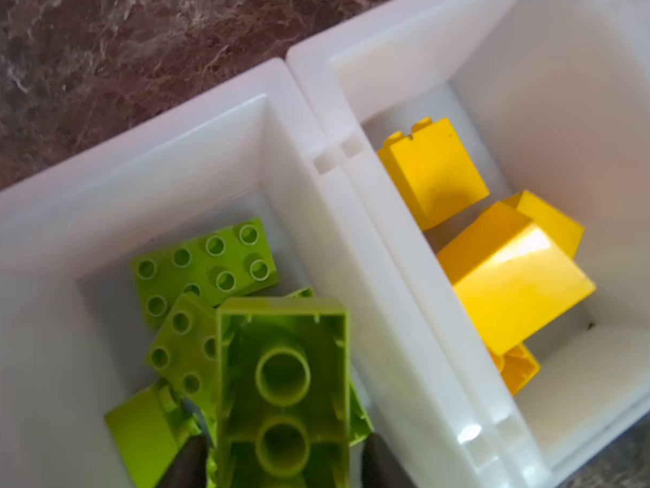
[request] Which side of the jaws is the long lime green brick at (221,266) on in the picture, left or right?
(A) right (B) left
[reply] B
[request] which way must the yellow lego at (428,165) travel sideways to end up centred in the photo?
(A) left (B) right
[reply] A
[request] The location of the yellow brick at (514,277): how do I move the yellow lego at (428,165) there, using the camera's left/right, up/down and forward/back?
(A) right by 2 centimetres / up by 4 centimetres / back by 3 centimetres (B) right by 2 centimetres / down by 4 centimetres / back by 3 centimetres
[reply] B
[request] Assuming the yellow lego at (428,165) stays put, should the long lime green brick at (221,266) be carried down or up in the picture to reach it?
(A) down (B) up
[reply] B
